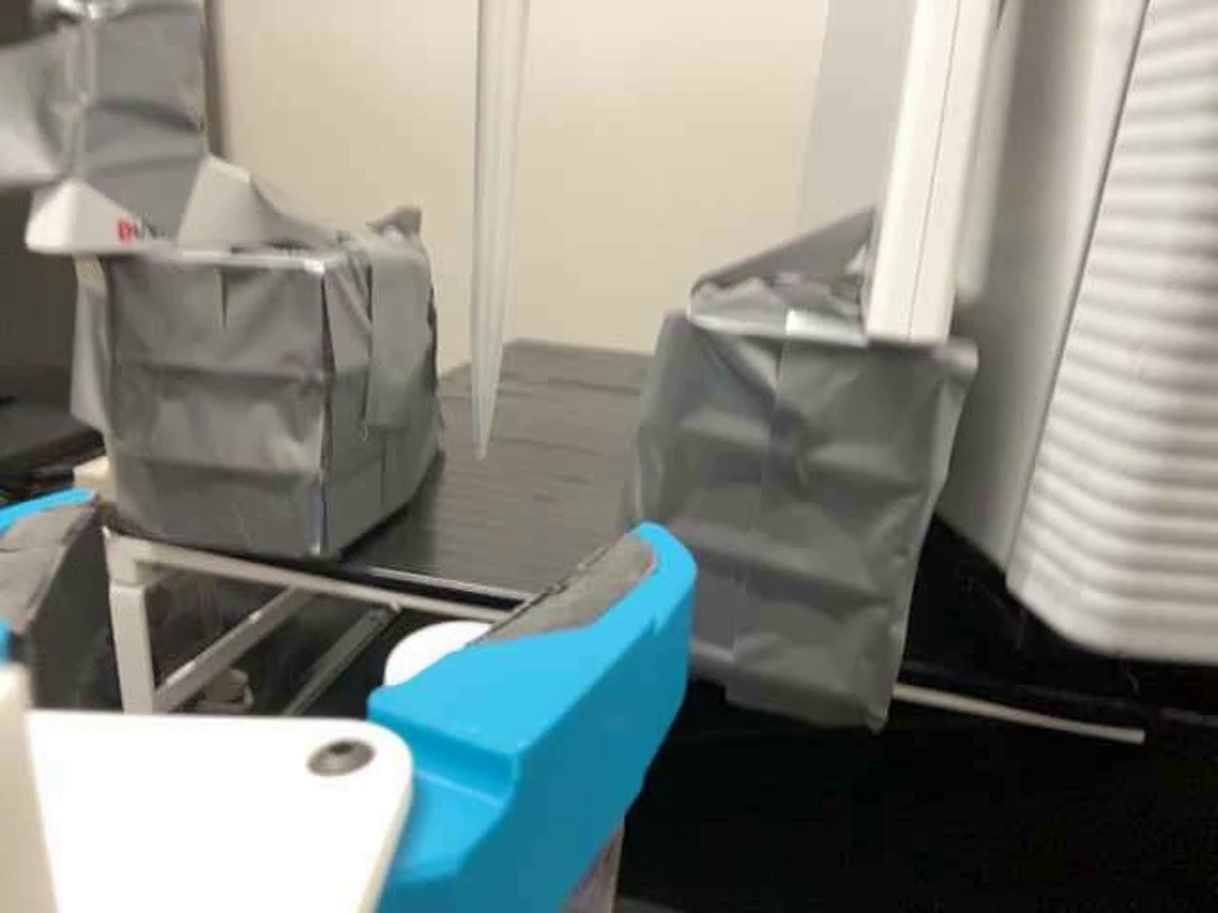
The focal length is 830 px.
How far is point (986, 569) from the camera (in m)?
0.27
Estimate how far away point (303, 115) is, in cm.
98.2
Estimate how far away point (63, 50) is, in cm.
26.2
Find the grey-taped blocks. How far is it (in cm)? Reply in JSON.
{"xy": [800, 516], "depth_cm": 23.9}
